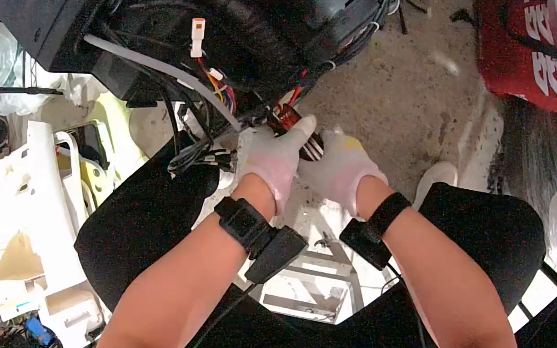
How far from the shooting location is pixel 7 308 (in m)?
0.524

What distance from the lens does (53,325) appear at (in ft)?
1.295

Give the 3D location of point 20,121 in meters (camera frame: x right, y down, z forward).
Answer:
(-1.085, -0.297, 0.819)

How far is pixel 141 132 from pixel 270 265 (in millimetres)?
673

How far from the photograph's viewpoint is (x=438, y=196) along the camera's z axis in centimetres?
60.4

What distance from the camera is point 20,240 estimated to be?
61.0cm

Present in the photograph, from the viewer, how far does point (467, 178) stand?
2.159 feet

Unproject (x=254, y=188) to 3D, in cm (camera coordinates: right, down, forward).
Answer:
(-2.4, 1.5, 28.5)

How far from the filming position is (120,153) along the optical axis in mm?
807

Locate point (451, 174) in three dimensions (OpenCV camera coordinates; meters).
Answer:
(0.458, -0.018, 0.642)

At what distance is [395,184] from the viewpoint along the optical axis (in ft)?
2.328

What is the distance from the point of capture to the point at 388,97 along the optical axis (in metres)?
0.671

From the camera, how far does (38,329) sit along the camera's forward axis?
818 millimetres
